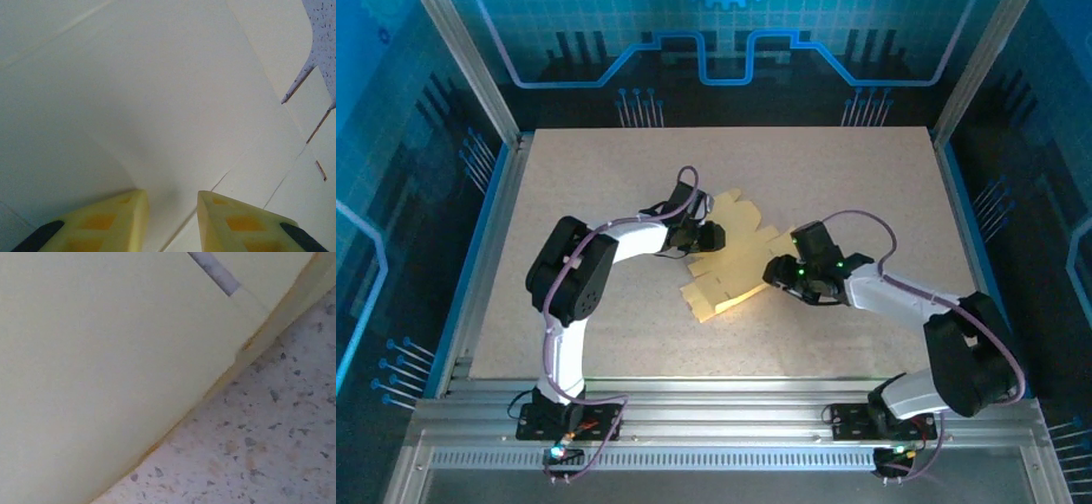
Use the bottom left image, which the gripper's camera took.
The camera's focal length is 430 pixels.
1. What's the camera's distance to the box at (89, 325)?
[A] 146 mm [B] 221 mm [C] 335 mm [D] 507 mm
A
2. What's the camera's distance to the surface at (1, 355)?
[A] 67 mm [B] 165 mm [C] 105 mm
B
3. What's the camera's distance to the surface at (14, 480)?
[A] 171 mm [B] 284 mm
A
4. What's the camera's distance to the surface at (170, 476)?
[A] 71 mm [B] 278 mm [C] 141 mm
C
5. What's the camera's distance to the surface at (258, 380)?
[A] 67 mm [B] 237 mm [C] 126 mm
C
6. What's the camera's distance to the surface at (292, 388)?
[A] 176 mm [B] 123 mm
B
